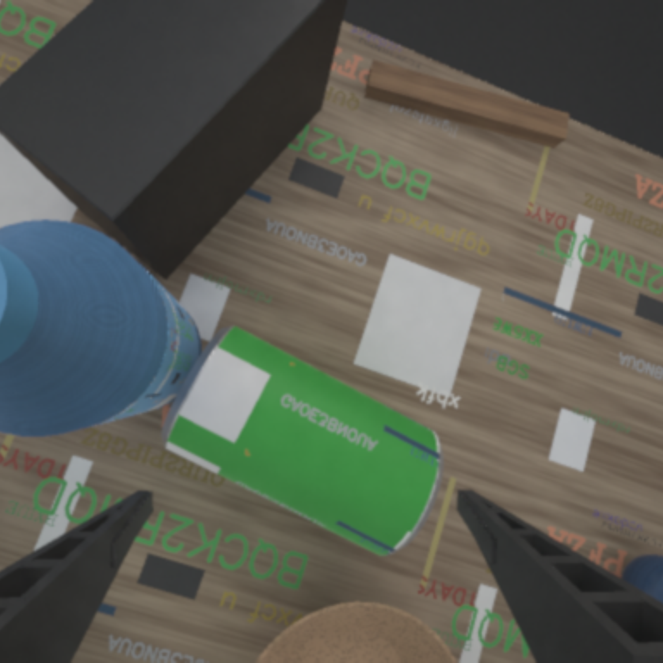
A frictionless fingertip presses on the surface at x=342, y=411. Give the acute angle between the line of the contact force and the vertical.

Approx. 37 degrees

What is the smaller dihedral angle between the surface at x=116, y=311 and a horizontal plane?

Approx. 59 degrees

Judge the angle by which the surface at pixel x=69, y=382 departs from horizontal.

Approx. 59 degrees

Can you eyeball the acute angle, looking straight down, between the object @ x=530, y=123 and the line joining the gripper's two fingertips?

Approx. 10 degrees

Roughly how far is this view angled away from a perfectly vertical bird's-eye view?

Approx. 11 degrees

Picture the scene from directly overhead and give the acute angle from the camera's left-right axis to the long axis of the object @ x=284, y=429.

Approx. 27 degrees

